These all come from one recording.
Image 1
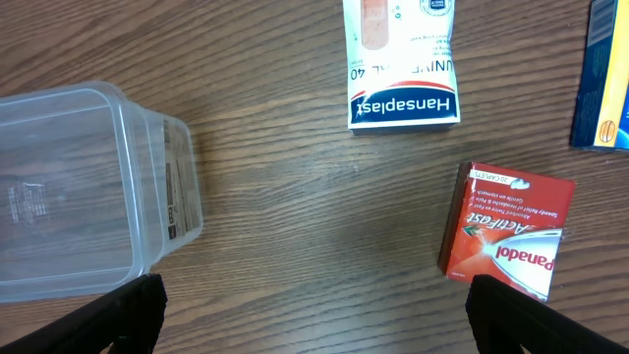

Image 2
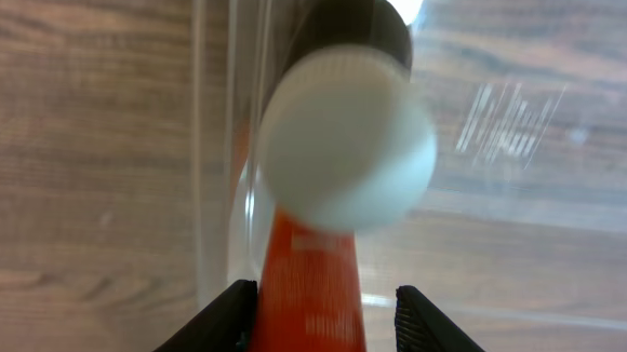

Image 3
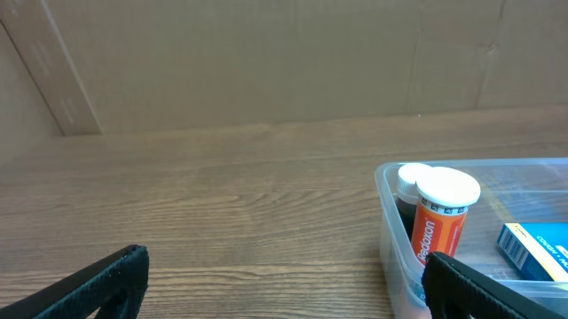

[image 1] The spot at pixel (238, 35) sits 282 mm from the camera.
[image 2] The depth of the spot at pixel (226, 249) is 213 mm.
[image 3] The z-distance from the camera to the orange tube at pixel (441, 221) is 168 mm.
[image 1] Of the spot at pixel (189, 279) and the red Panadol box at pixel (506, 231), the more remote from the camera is the spot at pixel (189, 279).
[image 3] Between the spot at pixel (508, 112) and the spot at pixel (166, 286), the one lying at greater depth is the spot at pixel (508, 112).
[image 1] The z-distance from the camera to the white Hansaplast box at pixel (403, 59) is 220 mm.
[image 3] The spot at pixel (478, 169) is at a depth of 257 mm.
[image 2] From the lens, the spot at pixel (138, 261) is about 219 mm away.
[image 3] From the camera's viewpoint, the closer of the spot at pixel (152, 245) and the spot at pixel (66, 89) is the spot at pixel (152, 245).
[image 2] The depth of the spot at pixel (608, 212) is 195 mm.
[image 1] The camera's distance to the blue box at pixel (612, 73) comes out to 210 mm.
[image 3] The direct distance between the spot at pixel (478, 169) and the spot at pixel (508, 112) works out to 438 mm.
